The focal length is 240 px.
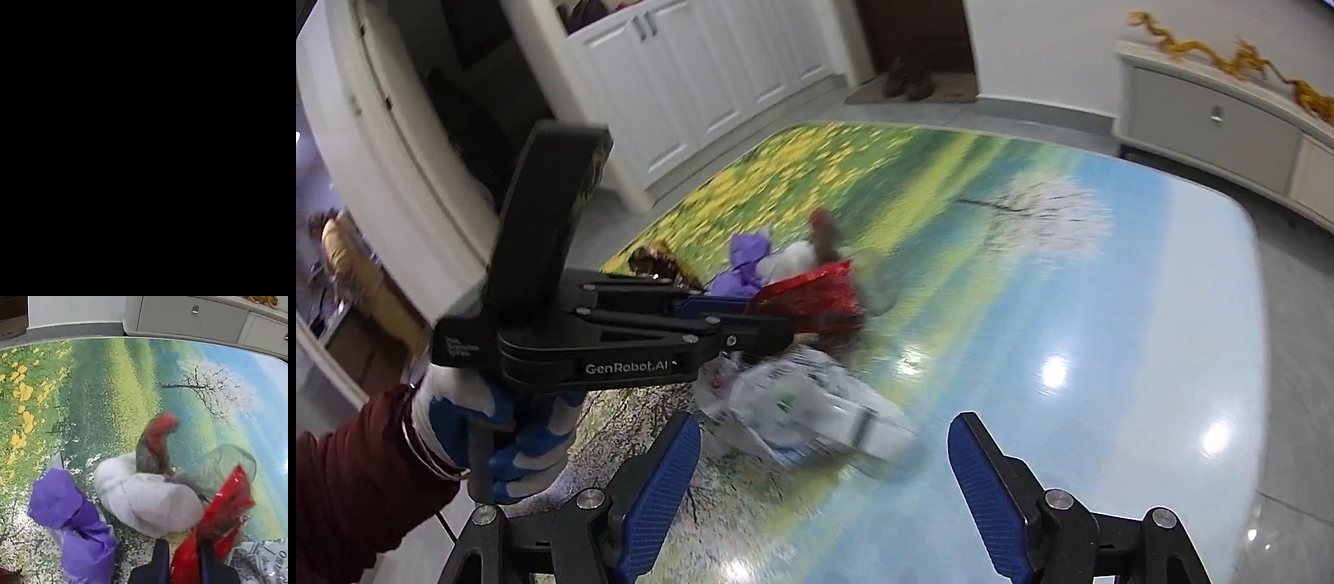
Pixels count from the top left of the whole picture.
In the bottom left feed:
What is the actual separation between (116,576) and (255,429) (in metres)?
0.185

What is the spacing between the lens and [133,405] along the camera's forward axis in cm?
22.5

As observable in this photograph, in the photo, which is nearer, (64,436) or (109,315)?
(64,436)

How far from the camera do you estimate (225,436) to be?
210 millimetres

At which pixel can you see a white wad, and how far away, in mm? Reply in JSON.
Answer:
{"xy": [148, 497], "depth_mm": 124}

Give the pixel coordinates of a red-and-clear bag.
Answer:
(164, 441)

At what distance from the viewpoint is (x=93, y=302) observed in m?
1.283

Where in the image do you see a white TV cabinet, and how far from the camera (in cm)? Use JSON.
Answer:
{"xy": [228, 322], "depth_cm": 118.7}

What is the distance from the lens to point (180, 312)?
1124mm

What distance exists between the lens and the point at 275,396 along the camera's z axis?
278 millimetres

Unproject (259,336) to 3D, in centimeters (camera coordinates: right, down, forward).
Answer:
(64.9, -65.3, 125.4)

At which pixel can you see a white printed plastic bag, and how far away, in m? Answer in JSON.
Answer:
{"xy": [279, 568], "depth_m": 0.097}

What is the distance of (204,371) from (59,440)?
19.3 centimetres

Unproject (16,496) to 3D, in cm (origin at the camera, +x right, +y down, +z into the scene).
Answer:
(-9.0, 3.5, 15.0)

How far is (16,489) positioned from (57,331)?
58.66 inches

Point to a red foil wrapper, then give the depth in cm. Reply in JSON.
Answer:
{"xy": [224, 509], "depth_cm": 10.9}

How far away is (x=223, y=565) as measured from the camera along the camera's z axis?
0.085m

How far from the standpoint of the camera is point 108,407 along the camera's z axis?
220 mm

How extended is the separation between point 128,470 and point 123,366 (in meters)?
0.170

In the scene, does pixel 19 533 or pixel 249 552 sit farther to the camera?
pixel 19 533

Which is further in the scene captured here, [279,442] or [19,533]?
[279,442]

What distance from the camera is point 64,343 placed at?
309 mm
